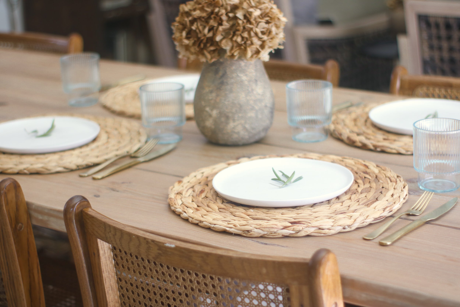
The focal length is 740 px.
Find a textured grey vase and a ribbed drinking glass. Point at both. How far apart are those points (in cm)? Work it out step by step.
Textured grey vase: pixel (234, 101), depth ≈ 133.8 cm
Ribbed drinking glass: pixel (163, 111), depth ≈ 141.0 cm
Offset across the image ≈ 13.5 cm
Depth offset = 141.0 − 133.8 = 7.2 cm
Distance = √(offset across the image² + depth offset²) = √(13.5² + 7.2²) = 15.3 cm
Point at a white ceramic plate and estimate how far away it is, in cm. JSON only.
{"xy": [290, 195], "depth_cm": 112.7}
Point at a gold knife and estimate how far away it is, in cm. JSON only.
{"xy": [134, 162], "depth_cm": 132.1}
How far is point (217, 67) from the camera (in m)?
1.34
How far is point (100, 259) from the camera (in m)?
1.00
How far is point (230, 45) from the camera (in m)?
1.28
